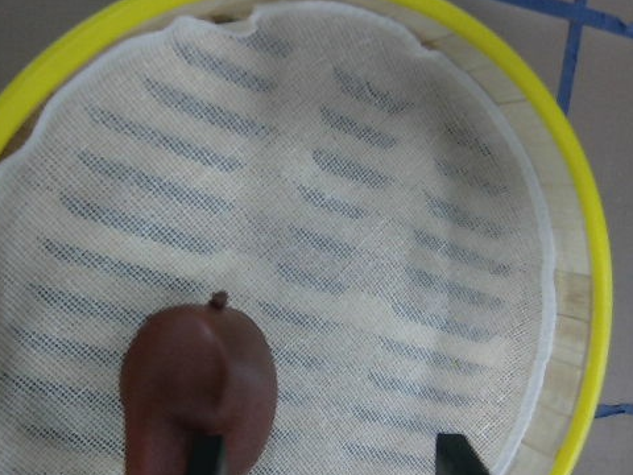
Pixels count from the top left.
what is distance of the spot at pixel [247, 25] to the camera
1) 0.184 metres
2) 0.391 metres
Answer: 1)
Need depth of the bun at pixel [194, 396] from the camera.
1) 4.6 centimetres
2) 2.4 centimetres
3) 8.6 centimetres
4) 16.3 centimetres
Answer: 4)
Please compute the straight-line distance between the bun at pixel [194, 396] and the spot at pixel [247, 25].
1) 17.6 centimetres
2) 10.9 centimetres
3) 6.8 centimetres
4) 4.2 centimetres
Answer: 2)
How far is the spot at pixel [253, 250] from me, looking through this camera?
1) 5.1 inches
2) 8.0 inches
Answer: 2)
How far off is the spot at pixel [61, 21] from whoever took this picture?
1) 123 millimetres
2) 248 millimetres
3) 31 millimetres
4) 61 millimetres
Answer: 2)
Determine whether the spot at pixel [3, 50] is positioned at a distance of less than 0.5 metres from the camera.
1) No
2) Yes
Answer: 2)
